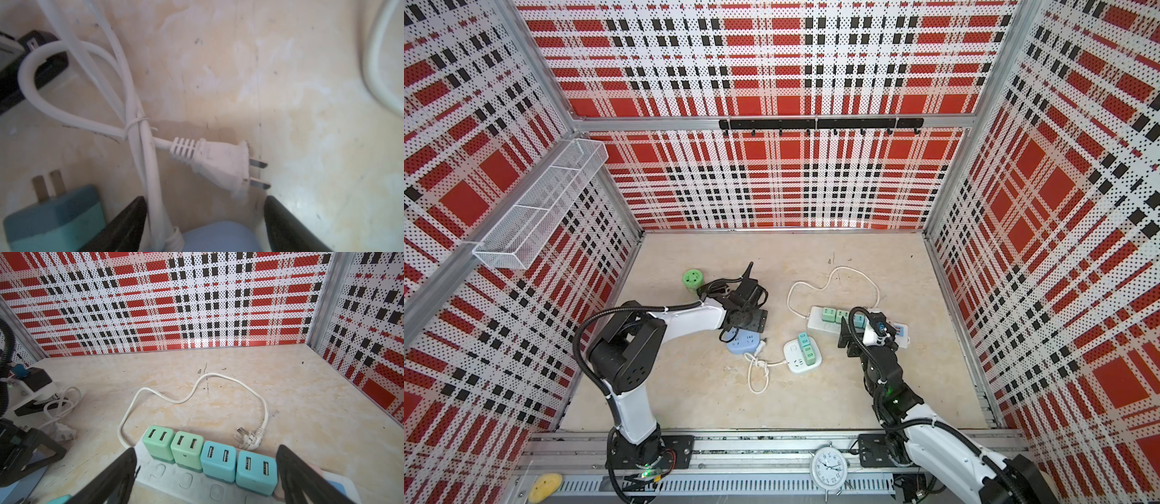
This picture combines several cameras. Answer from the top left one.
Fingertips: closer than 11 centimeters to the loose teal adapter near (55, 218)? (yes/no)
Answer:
Yes.
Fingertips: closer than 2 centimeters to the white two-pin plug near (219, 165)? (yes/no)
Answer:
No.
